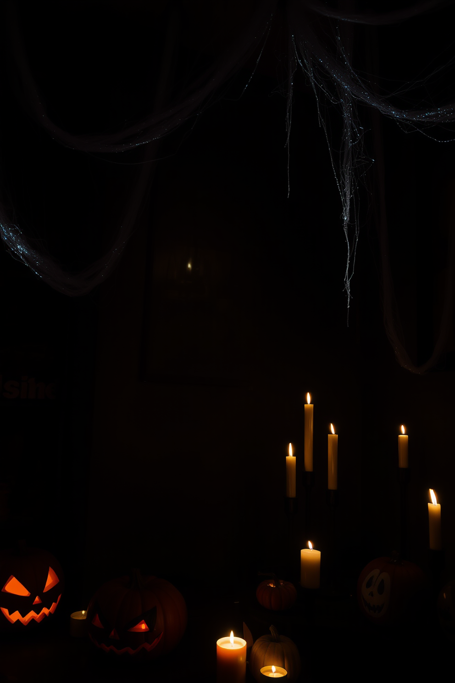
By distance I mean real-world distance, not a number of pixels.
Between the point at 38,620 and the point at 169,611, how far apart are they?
45 centimetres

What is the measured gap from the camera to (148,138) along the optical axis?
58.6 inches

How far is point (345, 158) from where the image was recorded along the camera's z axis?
5.35 feet

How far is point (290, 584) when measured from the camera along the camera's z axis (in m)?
1.57

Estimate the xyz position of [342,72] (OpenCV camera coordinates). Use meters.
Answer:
(0.32, -0.74, 1.35)

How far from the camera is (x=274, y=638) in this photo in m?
1.30

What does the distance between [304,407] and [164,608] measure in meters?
0.80

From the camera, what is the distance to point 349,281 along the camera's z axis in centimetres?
218

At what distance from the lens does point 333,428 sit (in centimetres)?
170

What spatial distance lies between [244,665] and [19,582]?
74 cm

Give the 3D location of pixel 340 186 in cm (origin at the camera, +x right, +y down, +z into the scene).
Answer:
(51, -70, 221)

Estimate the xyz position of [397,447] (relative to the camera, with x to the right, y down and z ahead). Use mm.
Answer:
(628, 392, 1799)

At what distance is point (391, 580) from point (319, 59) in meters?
1.51

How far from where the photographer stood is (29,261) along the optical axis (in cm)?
160

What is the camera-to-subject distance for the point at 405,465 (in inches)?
65.3
